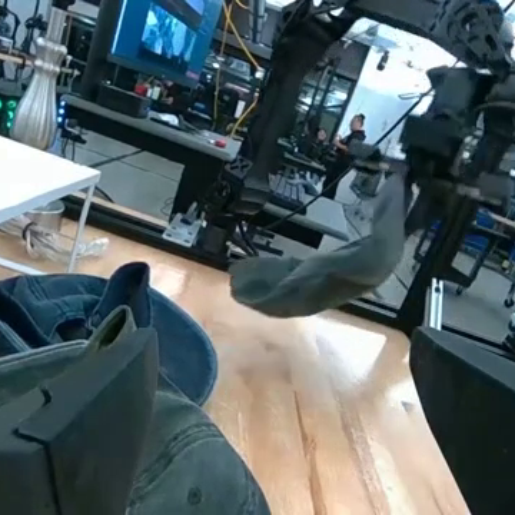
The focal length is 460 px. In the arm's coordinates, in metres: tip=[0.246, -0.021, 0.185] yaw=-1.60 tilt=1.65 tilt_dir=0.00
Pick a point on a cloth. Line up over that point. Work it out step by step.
Cloth: pixel (25, 326)
Going straight down, the gripper lands: below the image
Gap right in the image ≈ -0.136 m
Gap up in the image ≈ 0.227 m
Image right, in the arm's axes = (cos(yaw), sin(yaw)) = (cos(-1.60), sin(-1.60)) = (-0.029, -1.000)
Image up, in the arm's axes = (-sin(yaw), cos(yaw)) = (1.000, -0.029)
Move = gap right × image right + gap up × image up = -0.136 × (-0.029, -1.000) + 0.227 × (1.000, -0.029) = (0.231, 0.129) m
New position = tip + move = (0.246, -0.021) + (0.231, 0.129) = (0.477, 0.108) m
Length of the move = √(0.231² + 0.129²) = 0.265 m
Already lined up (within 0.02 m)? 0.265 ≥ 0.02, so no
